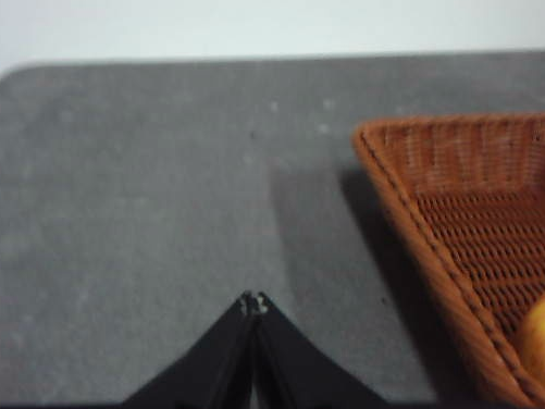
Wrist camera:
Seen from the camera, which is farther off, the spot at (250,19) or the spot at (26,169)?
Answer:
the spot at (250,19)
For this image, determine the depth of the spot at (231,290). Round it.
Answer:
12 inches
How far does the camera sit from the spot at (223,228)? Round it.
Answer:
14 inches
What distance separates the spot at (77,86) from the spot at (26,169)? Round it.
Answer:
9 inches
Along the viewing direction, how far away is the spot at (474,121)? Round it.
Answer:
15 inches
